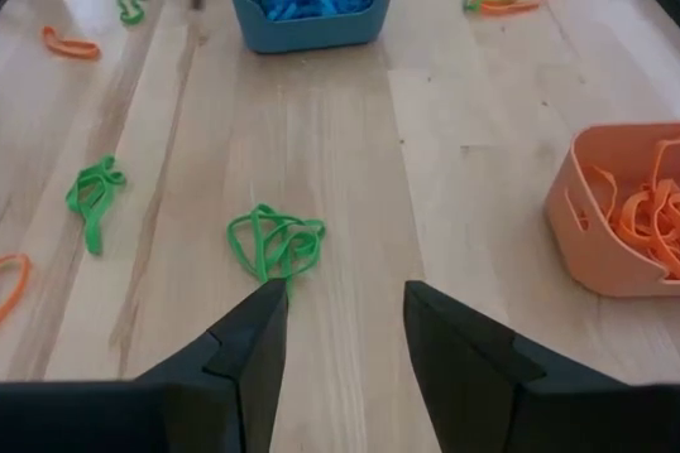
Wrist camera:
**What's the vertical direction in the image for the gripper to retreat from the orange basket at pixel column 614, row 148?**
Down

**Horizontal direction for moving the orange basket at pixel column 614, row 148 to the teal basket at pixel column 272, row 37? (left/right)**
Left

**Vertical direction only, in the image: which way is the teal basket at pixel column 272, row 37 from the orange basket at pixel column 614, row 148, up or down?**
Up

